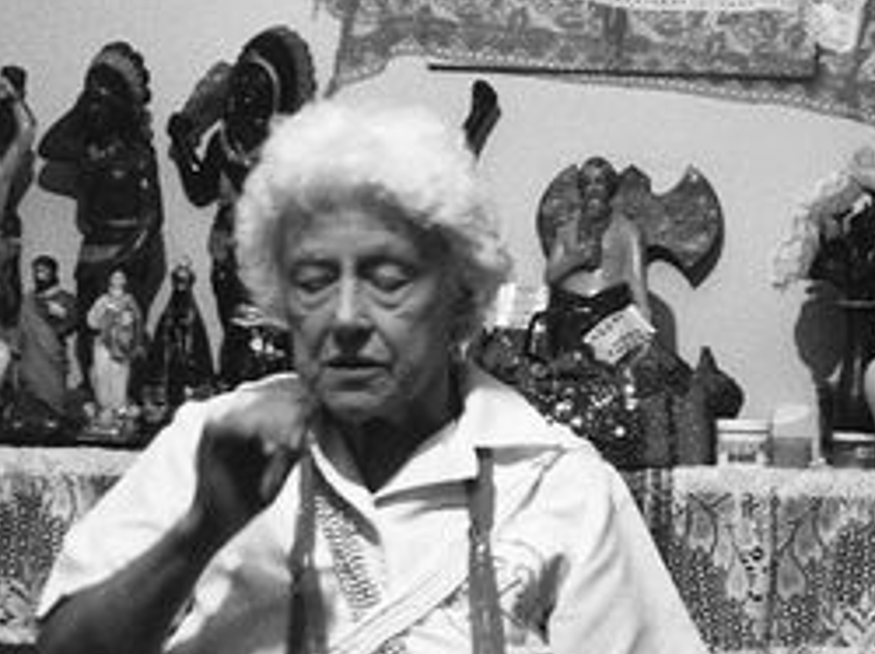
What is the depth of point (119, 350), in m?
2.467
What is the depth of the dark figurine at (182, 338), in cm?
248.4
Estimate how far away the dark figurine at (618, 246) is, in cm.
246.1
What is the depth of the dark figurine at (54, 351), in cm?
247.9
